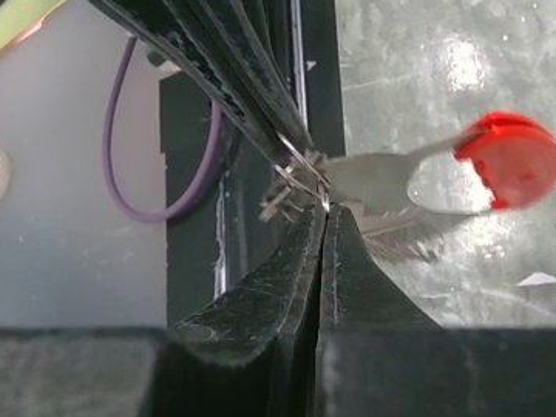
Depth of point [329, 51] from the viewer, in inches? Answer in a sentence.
From the lens, point [329, 51] is about 17.0 inches away.
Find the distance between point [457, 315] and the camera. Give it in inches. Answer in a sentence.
Point [457, 315] appears at a camera distance of 13.9 inches.
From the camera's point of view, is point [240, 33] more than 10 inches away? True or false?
False.
